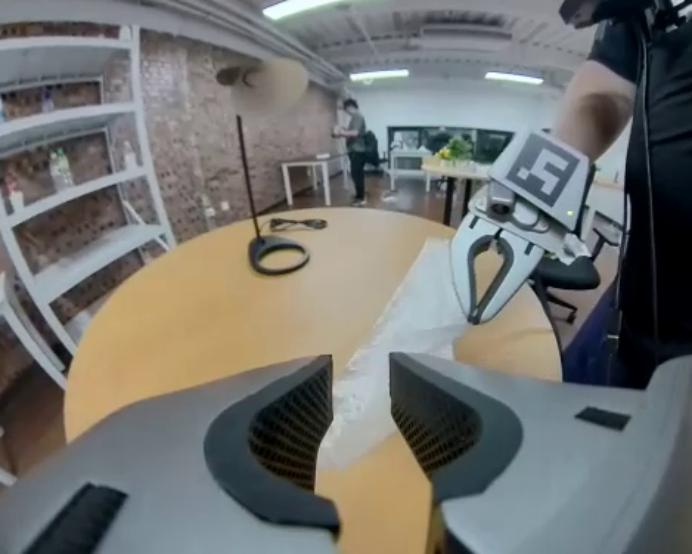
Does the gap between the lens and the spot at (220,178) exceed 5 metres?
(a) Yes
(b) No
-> (b)
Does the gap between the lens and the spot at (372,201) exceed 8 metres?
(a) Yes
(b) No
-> (b)
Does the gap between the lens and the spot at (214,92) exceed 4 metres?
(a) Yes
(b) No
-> (b)
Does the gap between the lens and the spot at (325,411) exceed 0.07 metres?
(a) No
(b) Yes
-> (b)
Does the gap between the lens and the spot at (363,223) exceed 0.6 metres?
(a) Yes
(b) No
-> (a)
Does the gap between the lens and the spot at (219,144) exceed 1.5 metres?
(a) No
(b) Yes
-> (b)
